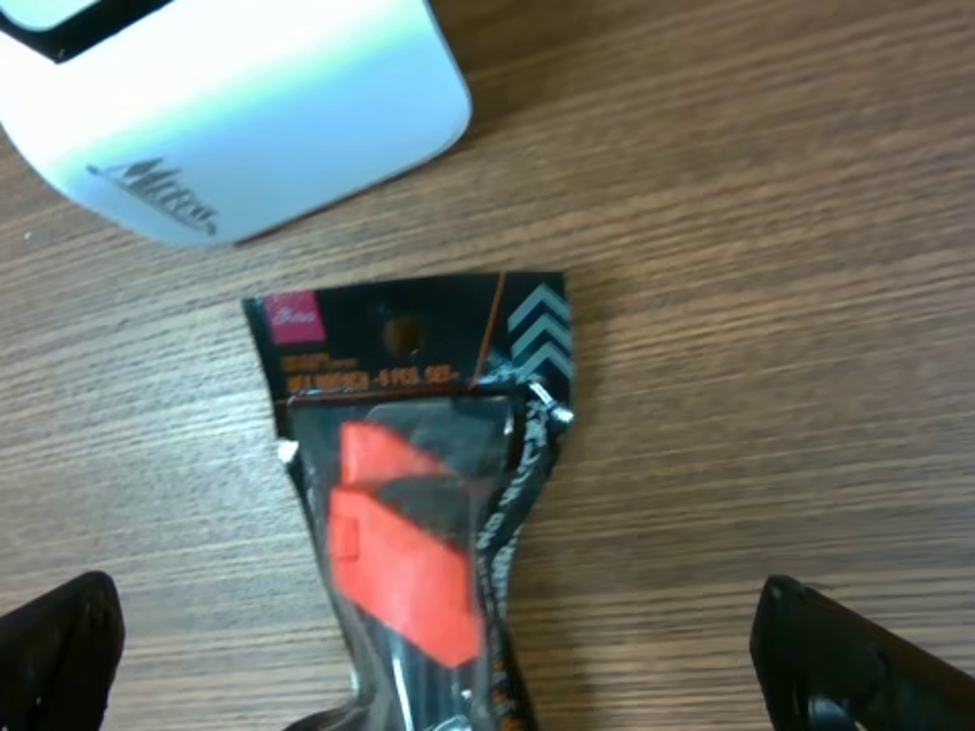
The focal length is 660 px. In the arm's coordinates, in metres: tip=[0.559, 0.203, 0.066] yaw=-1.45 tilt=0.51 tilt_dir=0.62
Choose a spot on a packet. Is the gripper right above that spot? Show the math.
Packet: pixel (417, 366)
Where the gripper would land: (505, 517)
Error right in the image ≈ -0.022 m
Error up in the image ≈ 0.036 m
Image right, in the arm's axes = (cos(yaw), sin(yaw)) = (cos(-1.45), sin(-1.45)) = (0.121, -0.993)
Image up, in the arm's axes = (-sin(yaw), cos(yaw)) = (0.993, 0.121)
Move = error right × image right + error up × image up = -0.022 × (0.121, -0.993) + 0.036 × (0.993, 0.121) = (0.033, 0.026) m
Goal = tip + move = (0.559, 0.203) + (0.033, 0.026) = (0.592, 0.229) m
Length of the move = √(0.033² + 0.026²) = 0.042 m
Lined up (within 0.02 m)? 0.042 ≥ 0.02, so no
